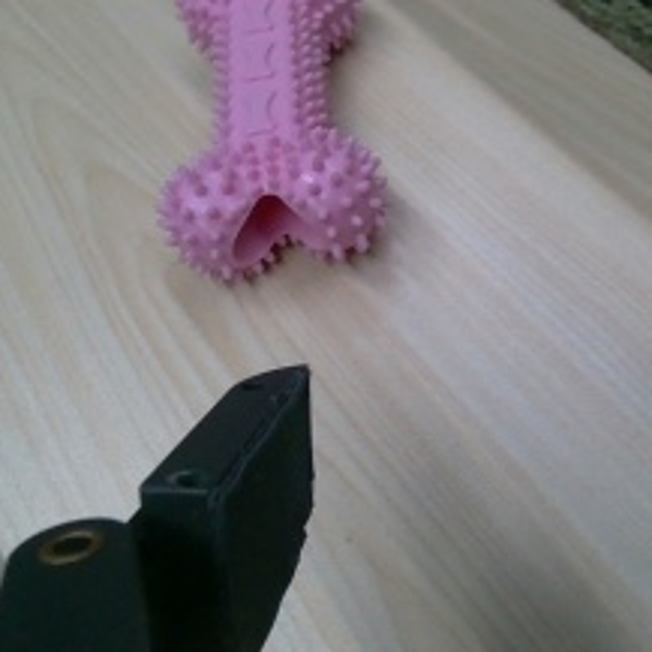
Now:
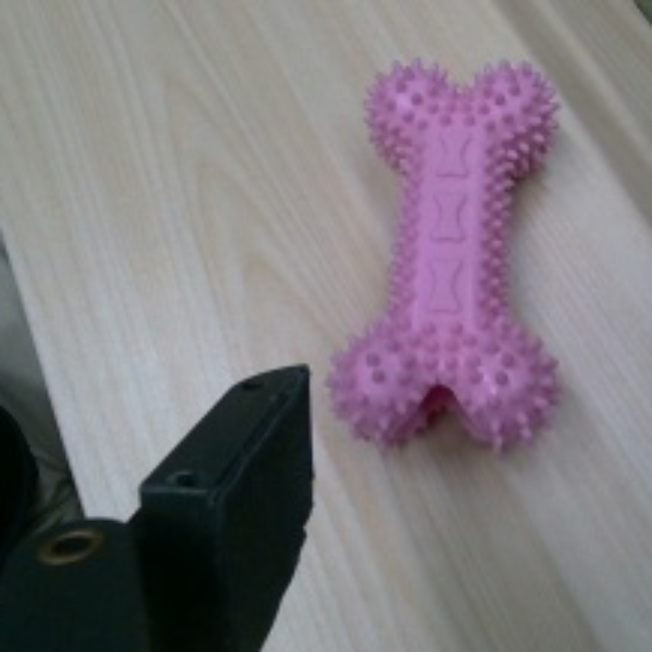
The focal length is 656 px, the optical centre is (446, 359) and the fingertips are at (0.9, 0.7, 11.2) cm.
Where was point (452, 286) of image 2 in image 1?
[267, 112]
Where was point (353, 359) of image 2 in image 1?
[178, 184]
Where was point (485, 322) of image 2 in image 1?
[301, 133]
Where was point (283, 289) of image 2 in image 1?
[126, 185]
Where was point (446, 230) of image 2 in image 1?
[257, 70]
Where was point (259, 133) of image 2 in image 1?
[90, 67]
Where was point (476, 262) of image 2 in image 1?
[288, 90]
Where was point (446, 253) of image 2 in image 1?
[258, 89]
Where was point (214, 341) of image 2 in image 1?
[64, 249]
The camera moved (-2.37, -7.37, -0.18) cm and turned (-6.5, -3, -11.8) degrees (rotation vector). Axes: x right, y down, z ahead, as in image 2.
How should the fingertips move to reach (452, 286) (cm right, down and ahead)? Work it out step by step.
Same point in image 1: (267, 112)
Lens distortion: small
Without the rotation = (267, 112) rotated by (6.5, 3, 11.8) degrees = (359, -3)
Shift in y = -3 - 286 = -289 px
Pixels from centre = -3 - 359 = -362 px
Depth = (focal length · move down - pixels from centre · move ahead) / shift = (656 · (-7.37) - (-362) · (-0.18)) / (-289) = (-4834.72 - 65.16) / (-289) = -4899.88 / (-289) = 17.0 cm
Right of the camera = (x - centre x) · depth / focal length = (452 - 446) · 17.0 / 656 = 0.2 cm
Down from the camera = (y - centre y) · depth / focal length = (286 - 359) · 17.0 / 656 = -1.9 cm
Offset = (right, down, depth) - fingertips = (0.2, -1.9, 17.0) - (0.9, 0.7, 11.2) = (-0.7, -2.6, 5.8) cm
Would the fingertips close on that exact spot? no
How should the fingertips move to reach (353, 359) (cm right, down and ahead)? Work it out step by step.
Same point in image 1: (178, 184)
Lens distortion: small
Without the rotation = (178, 184) rotated by (6.5, 3, 11.8) degrees = (257, 56)
Shift in y = 56 - 359 = -303 px
Pixels from centre = 56 - 359 = -303 px
Depth = (focal length · move down - pixels from centre · move ahead) / shift = (656 · (-7.37) - (-303) · (-0.18)) / (-303) = (-4834.72 - 54.54) / (-303) = -4889.26 / (-303) = 16.1 cm
Right of the camera = (x - centre x) · depth / focal length = (353 - 446) · 16.1 / 656 = -2.3 cm
Down from the camera = (y - centre y) · depth / focal length = (359 - 359) · 16.1 / 656 = 0.0 cm
Offset = (right, down, depth) - fingertips = (-2.3, 0.0, 16.1) - (0.9, 0.7, 11.2) = (-3.2, -0.7, 4.9) cm
Would the fingertips close on that exact spot? no
